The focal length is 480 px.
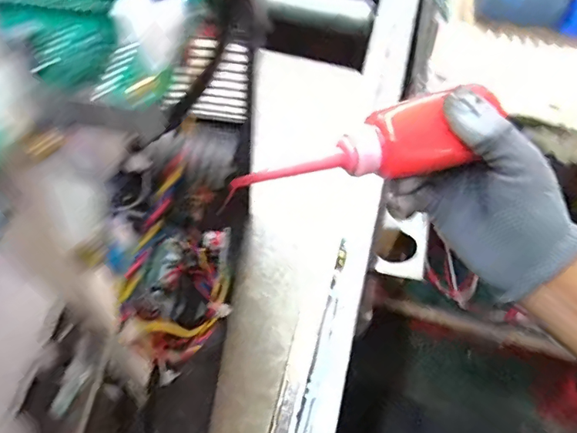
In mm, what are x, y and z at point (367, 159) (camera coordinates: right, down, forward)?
(46, -33, 282)

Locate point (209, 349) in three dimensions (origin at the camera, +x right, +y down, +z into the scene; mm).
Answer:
(-51, 85, 308)

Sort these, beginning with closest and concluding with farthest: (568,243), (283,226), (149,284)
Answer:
(568,243), (149,284), (283,226)

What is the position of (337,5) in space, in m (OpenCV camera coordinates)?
(0.063, -0.270, 0.623)

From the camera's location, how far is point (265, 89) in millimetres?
523

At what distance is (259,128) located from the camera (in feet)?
1.731

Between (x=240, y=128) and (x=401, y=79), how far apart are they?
281 millimetres

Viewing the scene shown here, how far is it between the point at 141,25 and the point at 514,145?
0.224m

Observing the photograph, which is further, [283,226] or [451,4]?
[451,4]

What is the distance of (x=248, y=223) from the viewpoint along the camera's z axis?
0.382 m

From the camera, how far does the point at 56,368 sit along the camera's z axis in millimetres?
159

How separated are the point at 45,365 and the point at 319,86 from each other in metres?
0.426

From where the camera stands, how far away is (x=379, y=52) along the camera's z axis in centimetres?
54.3

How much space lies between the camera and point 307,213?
406 millimetres

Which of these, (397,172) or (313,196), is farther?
(313,196)

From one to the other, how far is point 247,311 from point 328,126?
0.846ft

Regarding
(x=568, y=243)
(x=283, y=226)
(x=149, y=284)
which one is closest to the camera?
(x=568, y=243)

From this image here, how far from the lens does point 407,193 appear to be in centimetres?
31.0

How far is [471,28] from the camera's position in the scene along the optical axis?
52.5 cm

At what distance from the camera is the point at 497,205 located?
29.2 centimetres

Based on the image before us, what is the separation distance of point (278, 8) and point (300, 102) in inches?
7.51

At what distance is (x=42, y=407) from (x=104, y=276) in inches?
1.95

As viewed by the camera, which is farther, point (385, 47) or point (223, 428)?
point (385, 47)
